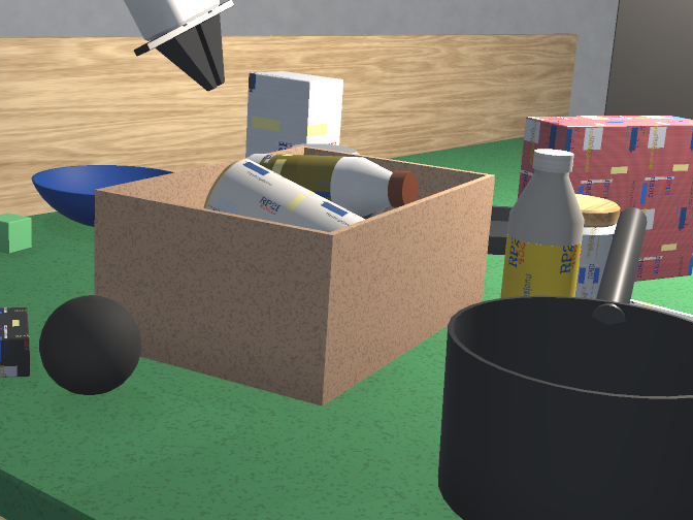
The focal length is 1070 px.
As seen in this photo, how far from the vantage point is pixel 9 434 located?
65.7cm

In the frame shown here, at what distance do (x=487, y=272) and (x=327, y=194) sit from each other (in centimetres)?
27.7

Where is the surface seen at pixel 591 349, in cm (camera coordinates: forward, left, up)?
(69.0, -15.8, -5.7)

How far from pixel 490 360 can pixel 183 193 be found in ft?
1.060

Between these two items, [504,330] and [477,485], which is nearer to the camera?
[477,485]

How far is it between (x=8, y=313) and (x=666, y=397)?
48.4cm

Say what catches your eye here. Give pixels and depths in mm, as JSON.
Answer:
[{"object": "ball", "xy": [90, 345], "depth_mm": 689}, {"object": "pot", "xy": [587, 434], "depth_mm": 532}, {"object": "cube", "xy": [7, 232], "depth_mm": 1042}]

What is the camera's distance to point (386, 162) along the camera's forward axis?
100.1 centimetres

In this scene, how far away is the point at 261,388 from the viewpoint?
2.469 ft

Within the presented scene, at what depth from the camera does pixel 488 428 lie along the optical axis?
1.846 feet

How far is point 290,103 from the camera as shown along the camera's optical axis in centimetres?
125.7

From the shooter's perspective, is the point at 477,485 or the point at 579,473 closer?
the point at 579,473

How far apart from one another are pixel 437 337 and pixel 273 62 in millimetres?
848

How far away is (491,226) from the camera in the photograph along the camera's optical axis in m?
1.289

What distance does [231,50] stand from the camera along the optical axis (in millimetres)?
1552

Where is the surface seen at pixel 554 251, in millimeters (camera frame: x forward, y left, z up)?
(807, -156, 7)

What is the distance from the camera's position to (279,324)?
734mm
